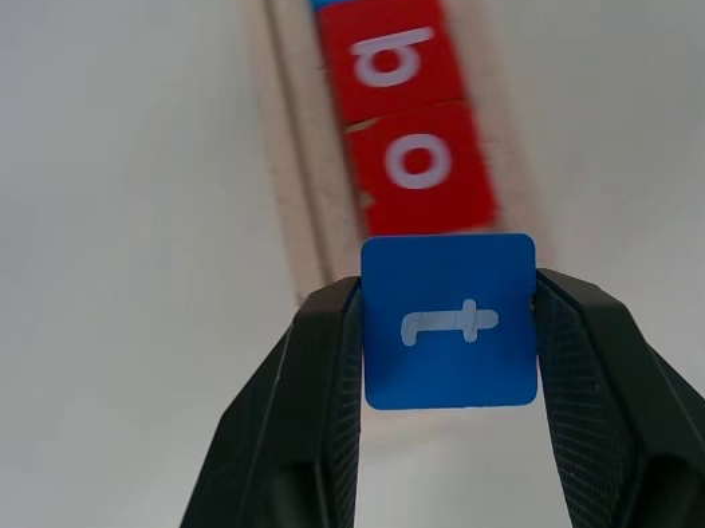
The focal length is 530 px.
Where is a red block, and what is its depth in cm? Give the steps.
Position in the image: (389, 47)
Edge pixels: (329, 66), (449, 39)
Apparent size = sqrt((449 - 329)^2 + (66 - 39)^2) = 123 px
Physical size ≈ 2.7 cm
Distance from the camera = focal length * physical size / apparent size = 530 * 2.7 / 123 = 11.6 cm
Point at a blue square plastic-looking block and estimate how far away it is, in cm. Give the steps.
Position in the image: (448, 315)
Edge pixels: (447, 236), (452, 407)
Apparent size = sqrt((452 - 447)^2 + (407 - 236)^2) = 171 px
Physical size ≈ 3.1 cm
Distance from the camera = focal length * physical size / apparent size = 530 * 3.1 / 171 = 9.6 cm
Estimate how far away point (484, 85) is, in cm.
13.2
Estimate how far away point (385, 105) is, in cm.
11.5
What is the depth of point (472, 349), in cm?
9.5
